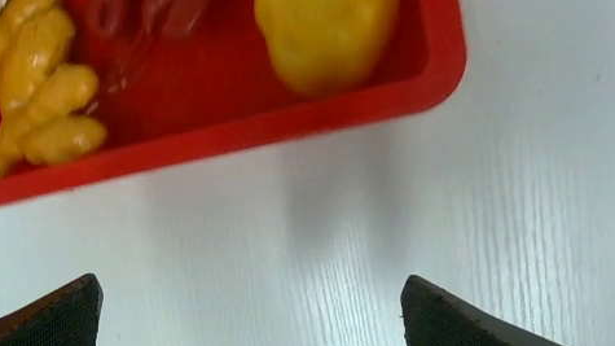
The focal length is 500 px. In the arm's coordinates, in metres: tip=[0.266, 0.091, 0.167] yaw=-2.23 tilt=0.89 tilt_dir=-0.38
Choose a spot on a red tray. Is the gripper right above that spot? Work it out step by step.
Red tray: at (206, 97)
Going straight down, the gripper lands at: (344, 241)
Error right in the image: about -0.084 m
Error up in the image: about 0.088 m
Image right, in the arm's axes = (cos(yaw), sin(yaw)) = (cos(-2.23), sin(-2.23)) = (-0.612, -0.790)
Image up, in the arm's axes = (-sin(yaw), cos(yaw)) = (0.790, -0.612)
Move = error right * image right + error up * image up = -0.084 * (-0.612, -0.790) + 0.088 * (0.790, -0.612) = (0.121, 0.013) m
Goal = tip + move = (0.266, 0.091) + (0.121, 0.013) = (0.387, 0.104) m
Length of the move = sqrt(0.121^2 + 0.013^2) = 0.122 m
Lined up (within 0.02 m)? 0.122 >= 0.02, so no
